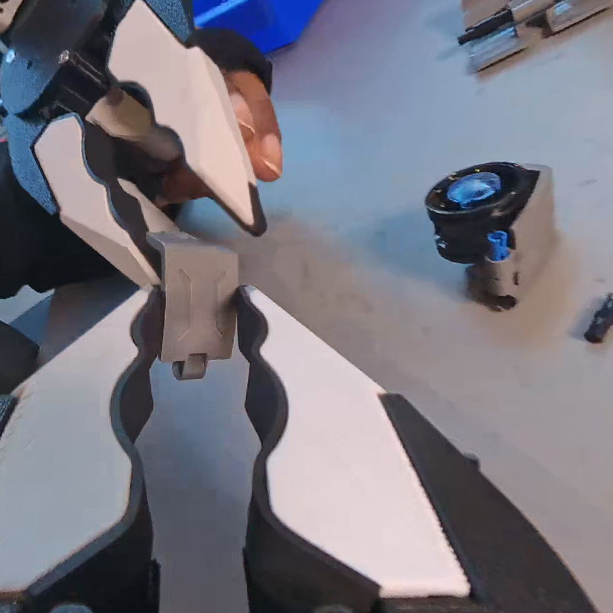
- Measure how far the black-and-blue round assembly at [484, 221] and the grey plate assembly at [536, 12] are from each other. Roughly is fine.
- roughly 15 centimetres
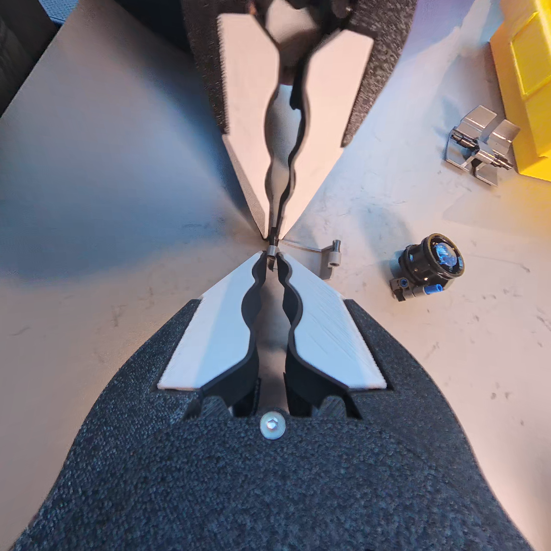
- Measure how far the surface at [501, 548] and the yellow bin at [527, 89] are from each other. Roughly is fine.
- roughly 34 centimetres
